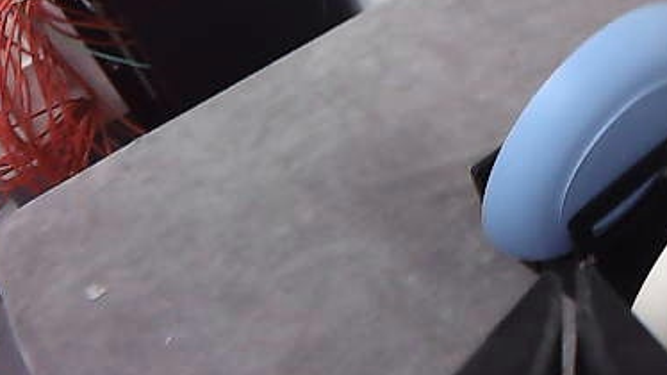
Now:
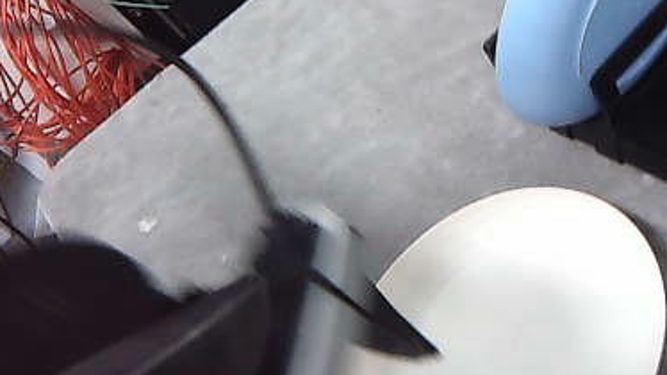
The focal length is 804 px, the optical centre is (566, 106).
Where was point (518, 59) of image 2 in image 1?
[507, 191]
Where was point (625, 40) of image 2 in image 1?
[606, 188]
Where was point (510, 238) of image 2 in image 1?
hidden
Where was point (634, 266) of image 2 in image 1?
out of view
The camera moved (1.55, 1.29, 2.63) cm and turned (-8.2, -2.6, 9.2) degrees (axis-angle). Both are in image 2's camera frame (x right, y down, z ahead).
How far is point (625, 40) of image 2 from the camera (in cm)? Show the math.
Match in image 1: (606, 188)
Lens distortion: small
Corrected for the turn = (606, 188) rotated by (8.2, 2.6, -9.2) degrees = (646, 63)
Disparity in y = 63 - 40 = 23 px
Pixels from centre = 63 - 106 = -43 px
Depth = (focal length · move down - pixels from centre · move ahead) / disparity = (804 · 1.29 - (-43) · 2.63) / 23 = (1037.16 - (-113.09)) / 23 = 1150.25 / 23 = 50.0 cm
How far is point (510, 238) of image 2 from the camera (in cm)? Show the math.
Match in image 1: hidden, so can't triangulate
Depth by eye ≈ 52.2 cm
